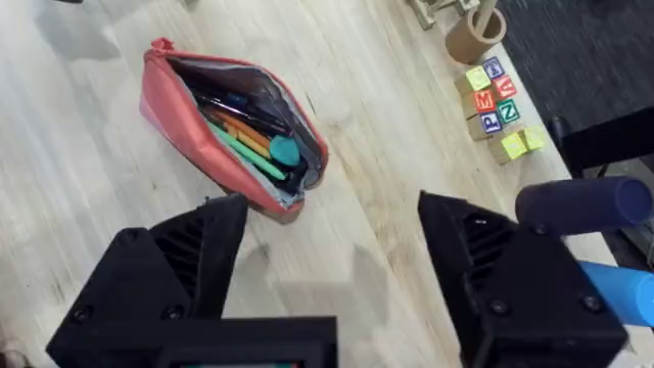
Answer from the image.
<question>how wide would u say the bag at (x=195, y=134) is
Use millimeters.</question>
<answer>About 121 mm</answer>
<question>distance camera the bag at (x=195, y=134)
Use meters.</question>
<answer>About 0.370 m</answer>
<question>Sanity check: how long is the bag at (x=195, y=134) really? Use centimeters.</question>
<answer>About 21.8 cm</answer>
